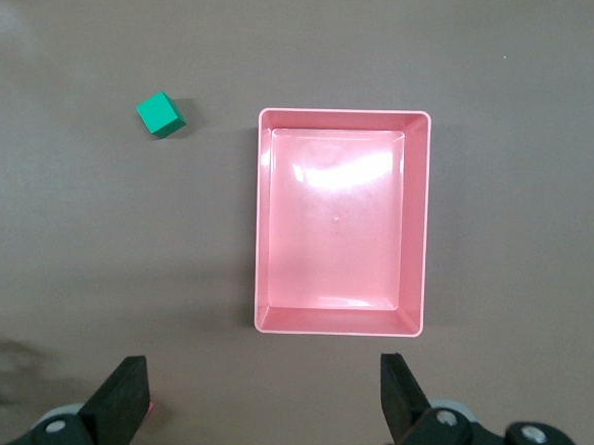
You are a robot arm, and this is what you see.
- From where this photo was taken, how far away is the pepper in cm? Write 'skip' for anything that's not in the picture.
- skip
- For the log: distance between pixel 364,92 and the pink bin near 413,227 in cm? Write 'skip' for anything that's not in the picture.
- 23.5 cm
